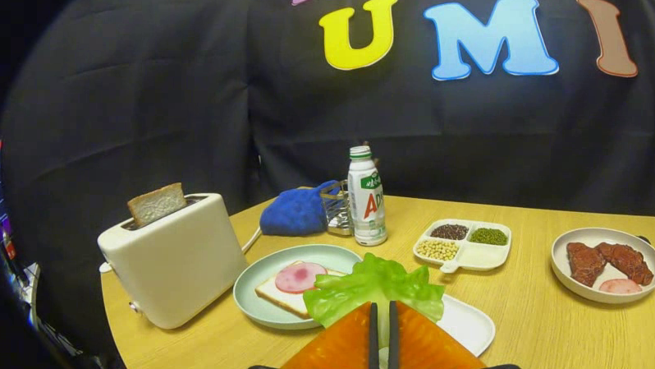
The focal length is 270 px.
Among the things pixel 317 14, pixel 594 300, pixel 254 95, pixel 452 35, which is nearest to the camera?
pixel 594 300

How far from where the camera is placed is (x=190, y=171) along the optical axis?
102.0 centimetres

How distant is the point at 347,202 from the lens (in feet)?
1.753

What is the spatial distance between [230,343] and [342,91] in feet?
2.724

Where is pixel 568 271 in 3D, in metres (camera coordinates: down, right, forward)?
(0.139, 0.327, 0.241)

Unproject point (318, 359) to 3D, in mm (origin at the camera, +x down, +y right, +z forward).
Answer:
(74, -7, 80)

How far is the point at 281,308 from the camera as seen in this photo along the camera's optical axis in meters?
0.331

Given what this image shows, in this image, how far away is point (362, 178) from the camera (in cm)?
45.7

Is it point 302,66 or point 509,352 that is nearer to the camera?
point 509,352

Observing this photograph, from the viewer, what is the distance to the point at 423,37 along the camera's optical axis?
0.622 meters

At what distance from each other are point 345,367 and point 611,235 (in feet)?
1.632

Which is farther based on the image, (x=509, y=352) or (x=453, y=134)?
(x=453, y=134)

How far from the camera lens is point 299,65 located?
0.931 m

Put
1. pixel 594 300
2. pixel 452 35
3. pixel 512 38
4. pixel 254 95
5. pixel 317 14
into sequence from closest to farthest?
pixel 594 300, pixel 512 38, pixel 452 35, pixel 317 14, pixel 254 95

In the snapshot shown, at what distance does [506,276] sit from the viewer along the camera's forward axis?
29.7cm

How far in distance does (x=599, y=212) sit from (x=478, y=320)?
1.868 ft

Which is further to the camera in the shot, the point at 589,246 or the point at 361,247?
the point at 361,247

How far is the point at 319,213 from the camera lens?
0.581 meters

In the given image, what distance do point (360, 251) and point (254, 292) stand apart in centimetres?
21.3

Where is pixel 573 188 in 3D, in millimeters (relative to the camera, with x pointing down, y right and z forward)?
(1, 607, 466)

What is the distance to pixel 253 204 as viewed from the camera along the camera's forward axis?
125.3cm

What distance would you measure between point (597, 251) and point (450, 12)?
75.2 cm

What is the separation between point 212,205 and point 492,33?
2.522 feet
